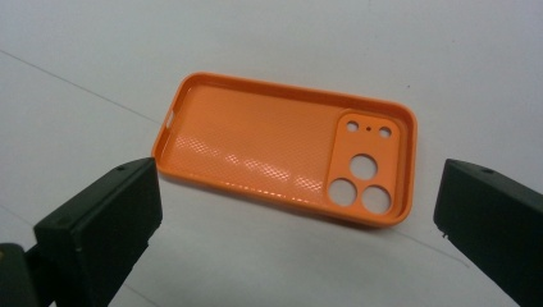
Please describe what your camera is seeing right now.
An orange phone case with several round camera holes lies on a pale surface, with dark gripper fingers on either side.
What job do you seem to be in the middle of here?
I seem to be lining up my open gripper to pick up a phone case.
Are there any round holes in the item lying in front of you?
Yes, several round holes.
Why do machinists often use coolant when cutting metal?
Coolant carries away heat and reduces friction, which helps the cutting tool last longer.
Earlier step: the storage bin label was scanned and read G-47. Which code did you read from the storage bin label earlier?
The storage bin label read G-47.
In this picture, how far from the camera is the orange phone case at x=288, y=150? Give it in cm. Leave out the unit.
17.7
